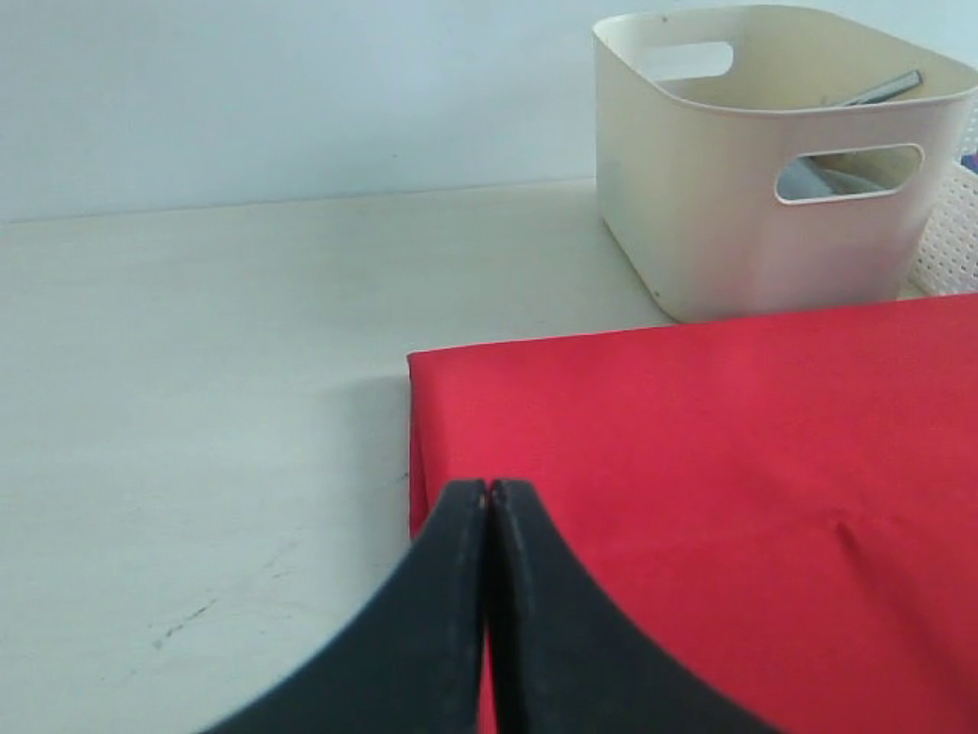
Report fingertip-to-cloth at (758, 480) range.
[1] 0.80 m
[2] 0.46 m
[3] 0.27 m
3
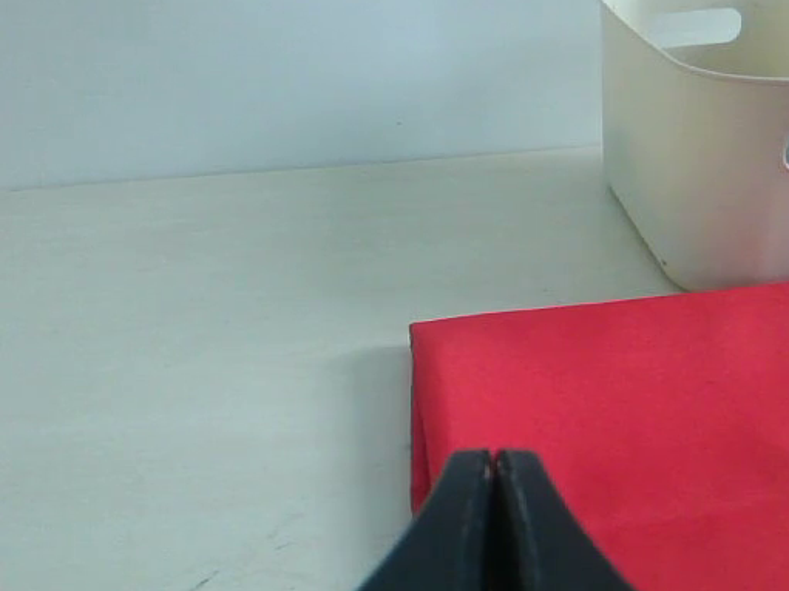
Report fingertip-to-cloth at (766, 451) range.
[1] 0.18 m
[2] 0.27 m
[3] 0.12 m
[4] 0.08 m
2
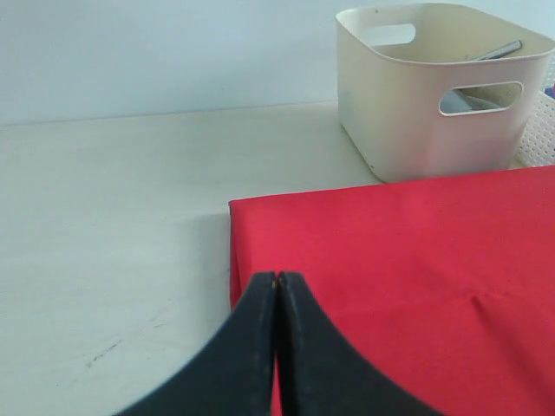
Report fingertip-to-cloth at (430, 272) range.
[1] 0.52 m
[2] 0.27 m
2
